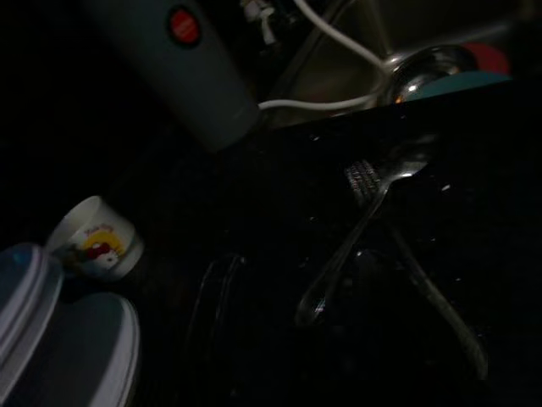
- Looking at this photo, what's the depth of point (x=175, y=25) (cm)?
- 39.1 cm
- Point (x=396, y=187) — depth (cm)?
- 26.1 cm
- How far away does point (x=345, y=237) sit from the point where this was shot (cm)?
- 25.6 cm
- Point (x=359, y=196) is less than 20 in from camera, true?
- Yep
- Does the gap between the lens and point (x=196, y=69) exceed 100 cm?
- Nope
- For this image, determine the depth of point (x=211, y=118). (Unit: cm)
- 46.1 cm
